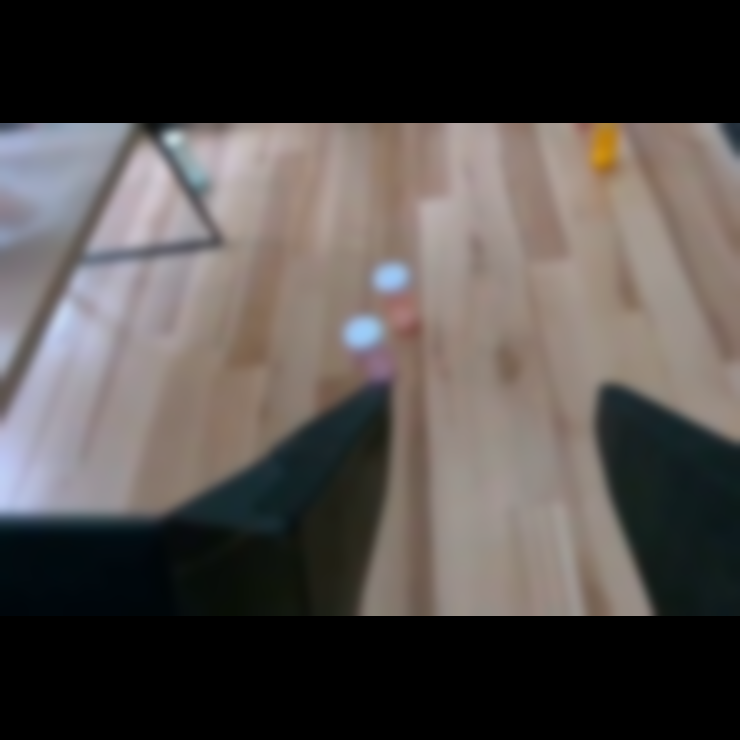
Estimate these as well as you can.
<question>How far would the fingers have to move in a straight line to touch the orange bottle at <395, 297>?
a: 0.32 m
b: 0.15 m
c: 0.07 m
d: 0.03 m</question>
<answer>a</answer>
